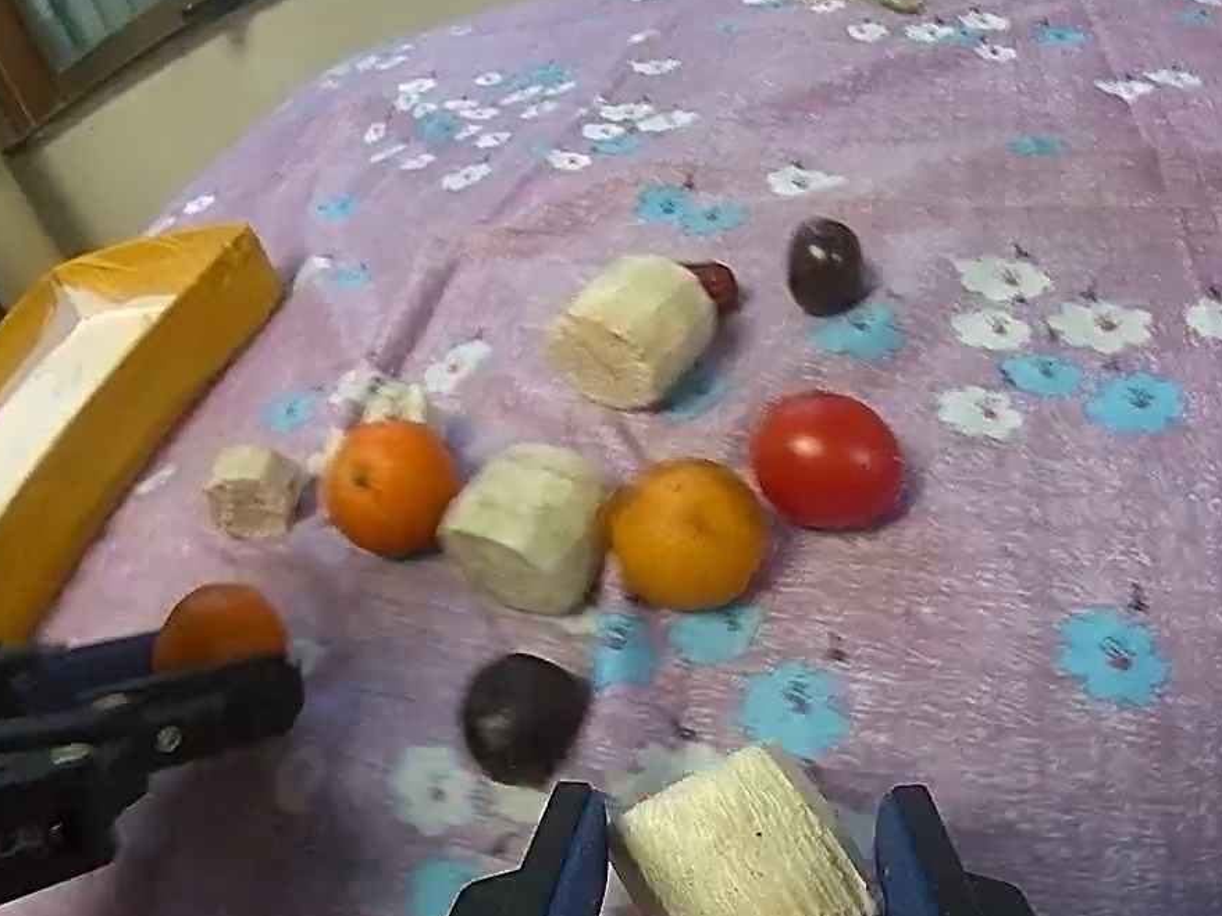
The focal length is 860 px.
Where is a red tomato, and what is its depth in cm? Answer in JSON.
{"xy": [826, 458], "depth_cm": 17.3}
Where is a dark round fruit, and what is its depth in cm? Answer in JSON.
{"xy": [526, 709], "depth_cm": 15.8}
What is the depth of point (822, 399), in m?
0.18
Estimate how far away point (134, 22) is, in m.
1.19
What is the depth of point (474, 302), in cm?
28.0
